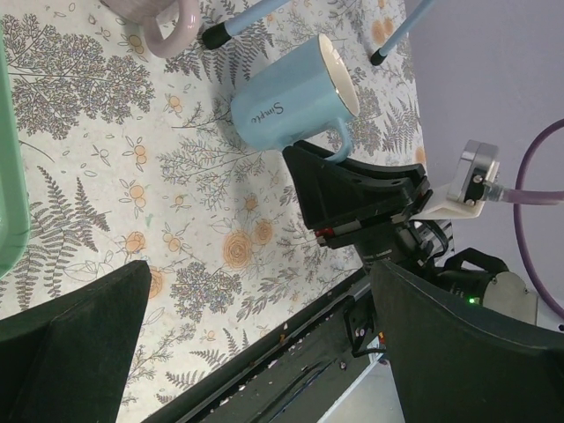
> How far is the spot at [171, 222] from me, looking through this camera in meters? Round it.
around 0.35 m
> Calculate the distance from the spot at [124, 36] to the spot at [32, 265]. (Unit: meters) Round it.
around 0.20 m
> Please determine whether the spot at [32, 265] is closer to the camera than the spot at [200, 252].
yes
> Can you tell if the spot at [551, 33] is closer to the camera than the spot at [341, 215]?
no
> How far is the spot at [171, 222] to the spot at [200, 252] in meters? Round it.
around 0.04 m
> What's the z-distance of the spot at [124, 36] from the camera in meters? Round it.
around 0.32 m
> Compute the depth of the spot at [369, 108] in camera coordinates. (Unit: meters) Round it.
around 0.60 m
